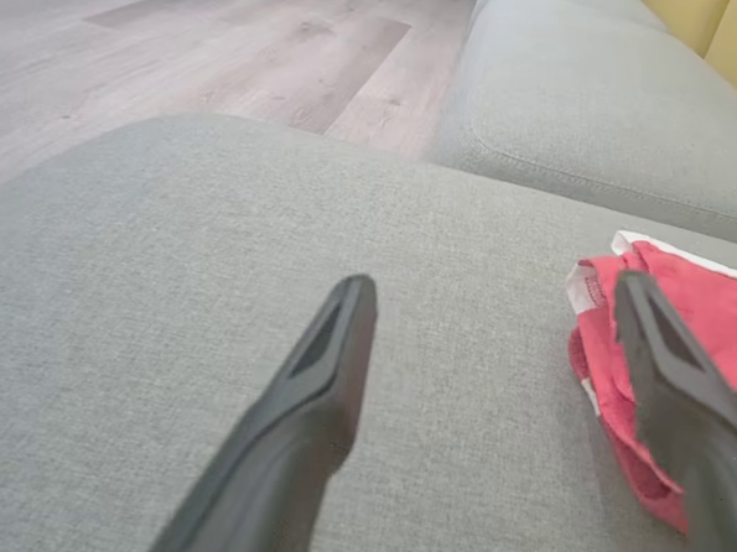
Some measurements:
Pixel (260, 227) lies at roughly 0.363 metres from the camera.
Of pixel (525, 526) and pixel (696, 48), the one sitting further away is pixel (696, 48).
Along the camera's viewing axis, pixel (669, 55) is 1.147 metres out.
